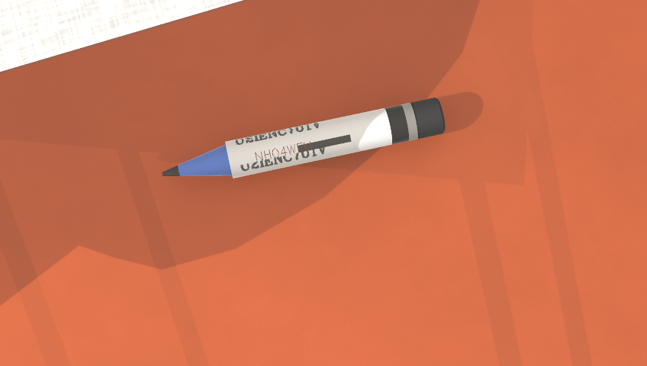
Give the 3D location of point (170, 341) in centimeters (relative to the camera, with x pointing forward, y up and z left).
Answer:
(55.2, -7.0, 6.7)

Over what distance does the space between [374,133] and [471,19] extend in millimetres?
80

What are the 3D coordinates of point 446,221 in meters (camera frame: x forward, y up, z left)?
(0.567, -0.017, -0.056)

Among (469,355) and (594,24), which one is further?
(594,24)

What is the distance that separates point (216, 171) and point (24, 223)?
0.091 m

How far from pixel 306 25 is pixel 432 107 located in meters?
0.076

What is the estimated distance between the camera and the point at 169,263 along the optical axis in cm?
56.2

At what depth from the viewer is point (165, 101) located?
22.96 inches

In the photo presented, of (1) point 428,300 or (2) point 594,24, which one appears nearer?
(1) point 428,300

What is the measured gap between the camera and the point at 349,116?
56.7cm

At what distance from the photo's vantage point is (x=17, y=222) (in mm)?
567

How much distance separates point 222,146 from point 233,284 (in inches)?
2.45

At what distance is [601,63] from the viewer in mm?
588

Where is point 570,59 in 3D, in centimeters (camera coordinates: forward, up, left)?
(58.9, 5.8, -11.6)

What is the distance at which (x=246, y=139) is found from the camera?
56.3 cm

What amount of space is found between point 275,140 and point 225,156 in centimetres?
2.4

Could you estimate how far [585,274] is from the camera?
22.06 inches

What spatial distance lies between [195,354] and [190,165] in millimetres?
84

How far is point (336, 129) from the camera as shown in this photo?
0.562 metres

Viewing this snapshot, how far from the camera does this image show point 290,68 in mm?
588
